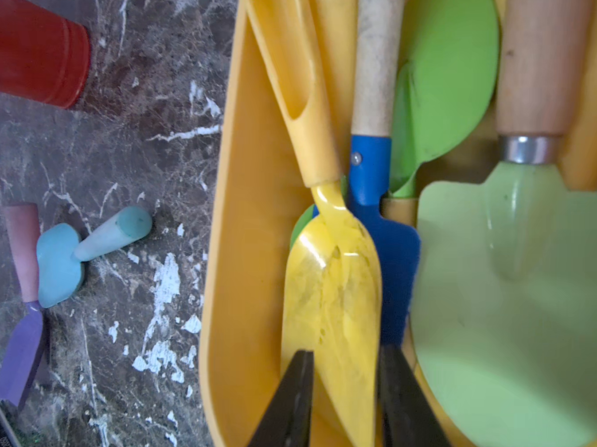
<question>If a horizontal line swept down the image from its top edge, which would it touch first, the pale green trowel near x=531, y=313 or the dark blue shovel near x=397, y=245?</question>
<answer>The dark blue shovel.</answer>
<question>In standard image pixel coordinates, would the check x(the pale green trowel near x=531, y=313) < x(the yellow shovel near x=333, y=282) pass?</question>
<answer>No.</answer>
<question>To line the pale green trowel near x=531, y=313 up horizontally with the dark blue shovel near x=397, y=245 in the image, which way should it slide, right or left?</question>
<answer>Left.</answer>
<question>If this image were a map with north pointing up, which of the dark blue shovel near x=397, y=245 or the pale green trowel near x=531, y=313 would lie further north?</question>
<answer>The dark blue shovel.</answer>
